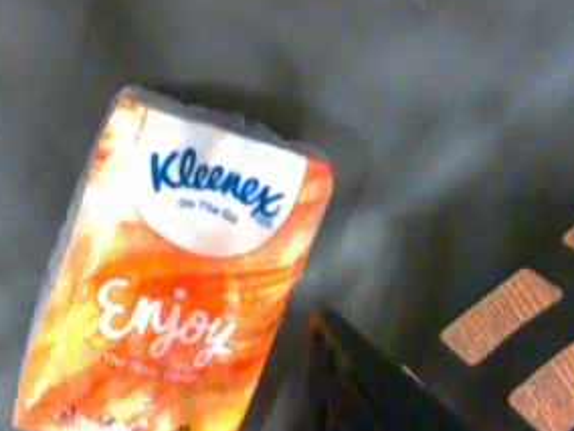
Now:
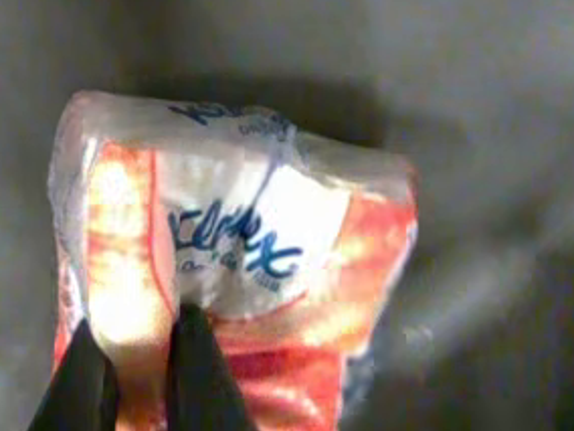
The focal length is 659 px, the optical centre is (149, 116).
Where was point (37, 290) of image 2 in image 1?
[38, 238]
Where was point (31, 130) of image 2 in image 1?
[36, 119]
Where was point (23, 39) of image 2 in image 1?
[33, 58]
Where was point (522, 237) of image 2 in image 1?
[376, 204]
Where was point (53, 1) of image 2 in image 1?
[54, 33]
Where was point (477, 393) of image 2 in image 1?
[354, 325]
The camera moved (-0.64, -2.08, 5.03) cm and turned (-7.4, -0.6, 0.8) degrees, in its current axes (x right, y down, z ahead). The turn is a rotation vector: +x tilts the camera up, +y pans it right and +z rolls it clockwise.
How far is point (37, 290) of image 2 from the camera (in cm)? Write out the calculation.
Match in image 1: (38, 238)
Lens distortion: small
With the camera's turn undone = (38, 238) rotated by (7.4, 0.6, -0.8) degrees = (48, 153)
Parallax in y = 153 − 290 = -137 px
Pixels from centre = 153 − 116 = 37 px
Depth = (focal length × move down − pixels from centre × move ahead) / parallax = (659 × (-2.08) − 37 × 5.03) / (-137) = (-1370.72 − 186.11) / (-137) = -1556.83 / (-137) = 11.4 cm
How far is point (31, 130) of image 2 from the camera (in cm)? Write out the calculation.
Match in image 1: (36, 119)
Lens distortion: small
With the camera's turn undone = (36, 119) rotated by (7.4, 0.6, -0.8) degrees = (42, 35)
Parallax in y = 35 − 130 = -95 px
Pixels from centre = 35 − 116 = -81 px
Depth = (focal length × move down − pixels from centre × move ahead) / parallax = (659 × (-2.08) − (-81) × 5.03) / (-95) = (-1370.72 − (-407.43)) / (-95) = -963.29 / (-95) = 10.1 cm
